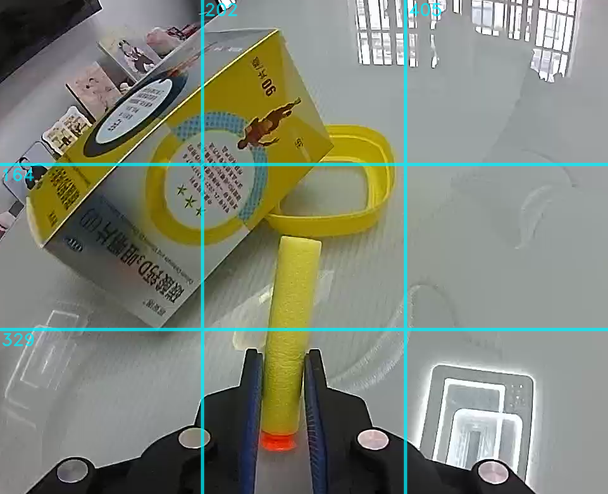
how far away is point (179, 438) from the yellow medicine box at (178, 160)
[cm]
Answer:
9.1 centimetres
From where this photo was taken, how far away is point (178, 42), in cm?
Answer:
139.5 centimetres
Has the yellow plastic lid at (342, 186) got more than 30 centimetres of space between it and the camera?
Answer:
No
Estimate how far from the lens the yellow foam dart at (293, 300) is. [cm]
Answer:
11.3 centimetres
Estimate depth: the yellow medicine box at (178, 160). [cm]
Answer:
12.7 centimetres
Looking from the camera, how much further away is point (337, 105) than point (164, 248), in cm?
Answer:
12.5 centimetres
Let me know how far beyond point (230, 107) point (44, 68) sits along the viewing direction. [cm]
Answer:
81.4 centimetres
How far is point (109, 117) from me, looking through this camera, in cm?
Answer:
14.7 centimetres
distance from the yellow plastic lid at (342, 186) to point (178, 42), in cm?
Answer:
154.0 centimetres
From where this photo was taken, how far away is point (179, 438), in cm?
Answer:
7.4 centimetres
